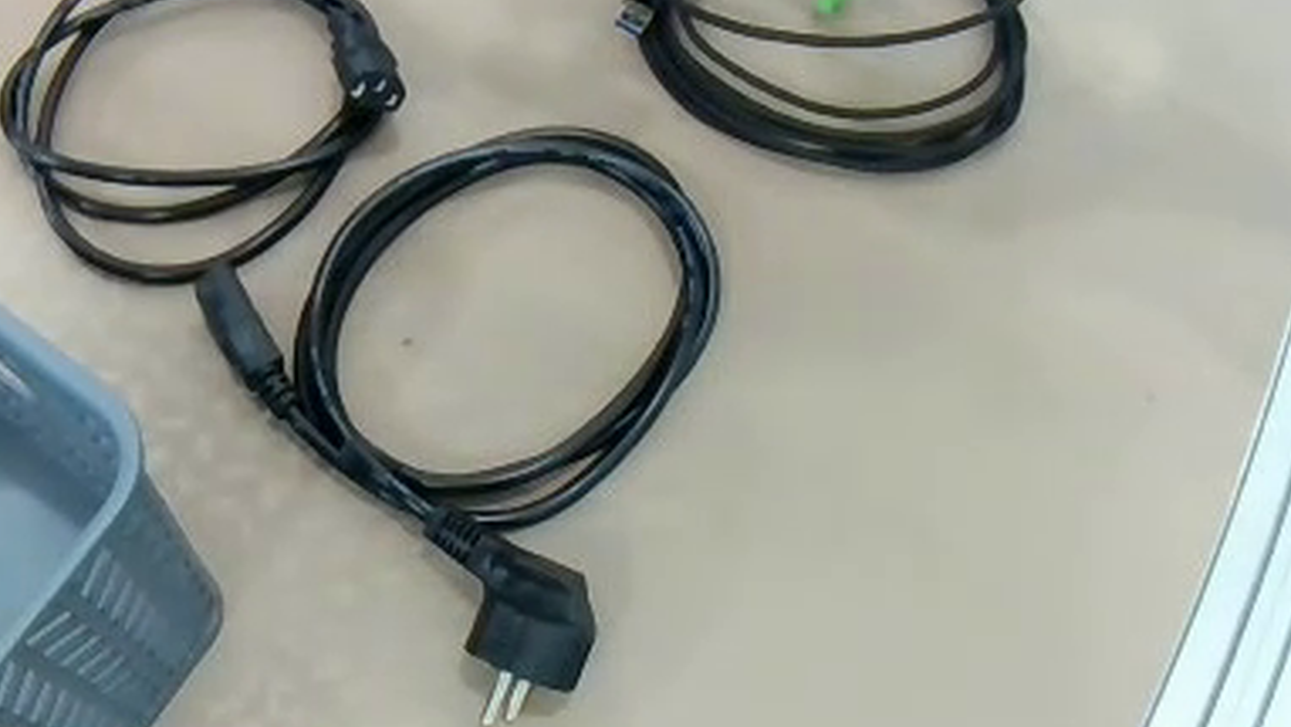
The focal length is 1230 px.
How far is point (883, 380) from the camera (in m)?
0.415
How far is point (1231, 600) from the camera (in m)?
0.523
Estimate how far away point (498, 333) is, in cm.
42.8
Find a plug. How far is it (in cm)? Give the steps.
Location: (535, 627)
Endpoints: (472, 633), (592, 613)
Span in pixels = √((592 - 472)² + (633 - 613)²) = 122 px
Real span ≈ 3.6 cm
Distance = focal length · real span / span in pixels = 1230 · 3.6 / 122 = 36.3 cm
